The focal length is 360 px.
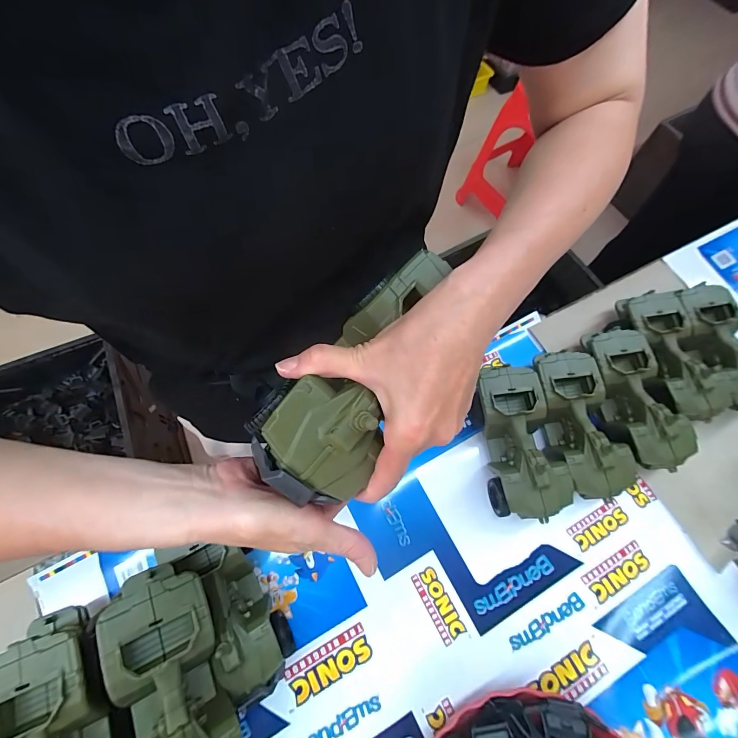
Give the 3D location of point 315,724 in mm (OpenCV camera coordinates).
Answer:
(-56, 375, 380)

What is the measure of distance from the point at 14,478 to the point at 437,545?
1.319ft

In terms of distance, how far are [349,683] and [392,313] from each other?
1.343ft

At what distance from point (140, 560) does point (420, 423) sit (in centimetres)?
42.0

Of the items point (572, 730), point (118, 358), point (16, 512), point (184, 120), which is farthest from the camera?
point (118, 358)

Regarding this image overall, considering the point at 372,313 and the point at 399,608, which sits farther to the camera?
the point at 399,608

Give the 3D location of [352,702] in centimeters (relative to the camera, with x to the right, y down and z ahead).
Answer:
(-1.8, 35.8, 38.6)

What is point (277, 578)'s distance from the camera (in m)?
0.43

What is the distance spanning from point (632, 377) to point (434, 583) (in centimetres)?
36.0

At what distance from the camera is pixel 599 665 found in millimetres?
401

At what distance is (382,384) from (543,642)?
0.41 metres

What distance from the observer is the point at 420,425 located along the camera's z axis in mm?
197

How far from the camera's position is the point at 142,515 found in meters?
0.21

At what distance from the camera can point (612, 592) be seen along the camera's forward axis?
42.5cm

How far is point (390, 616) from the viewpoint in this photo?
41.3 centimetres

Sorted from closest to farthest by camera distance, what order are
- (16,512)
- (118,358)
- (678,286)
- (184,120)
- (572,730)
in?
1. (184,120)
2. (16,512)
3. (572,730)
4. (678,286)
5. (118,358)

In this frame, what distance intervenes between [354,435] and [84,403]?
43.00 inches

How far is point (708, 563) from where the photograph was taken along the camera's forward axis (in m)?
0.44

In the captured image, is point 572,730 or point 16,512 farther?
point 572,730

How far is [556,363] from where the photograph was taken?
0.46 m

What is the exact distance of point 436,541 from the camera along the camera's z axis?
1.455 feet

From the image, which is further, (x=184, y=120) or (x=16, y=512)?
(x=16, y=512)

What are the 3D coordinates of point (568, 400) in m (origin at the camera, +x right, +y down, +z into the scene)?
(0.245, 0.039, 0.442)
